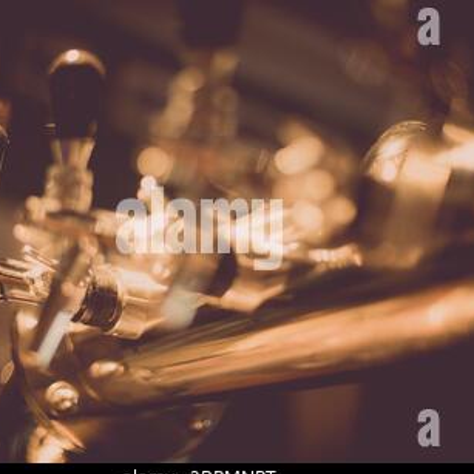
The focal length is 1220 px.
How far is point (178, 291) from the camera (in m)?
0.78
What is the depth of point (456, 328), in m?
0.55
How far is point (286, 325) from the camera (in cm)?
64.9
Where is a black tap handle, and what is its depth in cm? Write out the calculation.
Position in the image: (76, 93)
Opposite edges: (73, 136), (77, 50)
Size in pixels = √((77 − 73)² + (136 − 50)²) = 86 px
Real size ≈ 6.0 cm
Distance from the camera = focal length × real size / size in pixels = 1220 × 6.0 / 86 = 85.1 cm
